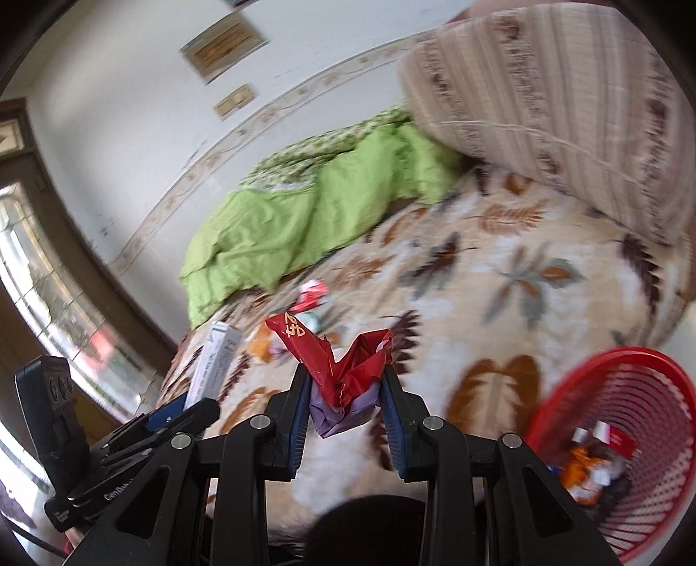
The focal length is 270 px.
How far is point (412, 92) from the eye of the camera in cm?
55.1

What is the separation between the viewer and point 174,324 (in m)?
1.288

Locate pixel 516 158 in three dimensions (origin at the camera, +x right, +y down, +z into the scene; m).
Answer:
(0.369, -0.302, 0.420)

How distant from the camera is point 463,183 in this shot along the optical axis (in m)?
0.645

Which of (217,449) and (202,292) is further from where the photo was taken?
(202,292)

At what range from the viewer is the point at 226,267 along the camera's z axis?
79.5 centimetres

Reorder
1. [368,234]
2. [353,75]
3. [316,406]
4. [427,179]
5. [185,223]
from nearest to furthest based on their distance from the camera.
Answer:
[316,406] → [427,179] → [368,234] → [353,75] → [185,223]

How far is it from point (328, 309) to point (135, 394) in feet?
3.459

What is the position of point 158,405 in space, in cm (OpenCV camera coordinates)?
(-58.1, 32.8, 64.6)

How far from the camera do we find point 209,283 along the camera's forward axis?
84.9 cm

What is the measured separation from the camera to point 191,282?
93.3 cm

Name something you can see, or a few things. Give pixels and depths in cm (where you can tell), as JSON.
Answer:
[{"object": "box", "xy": [215, 362], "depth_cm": 17.4}, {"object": "basket", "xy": [634, 432]}]

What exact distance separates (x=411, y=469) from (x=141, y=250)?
1.493 meters

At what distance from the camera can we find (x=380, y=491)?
230 mm

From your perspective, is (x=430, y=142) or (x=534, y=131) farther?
(x=430, y=142)

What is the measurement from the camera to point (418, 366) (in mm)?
307

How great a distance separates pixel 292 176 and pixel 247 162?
1.102ft

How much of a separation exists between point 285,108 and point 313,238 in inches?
23.88
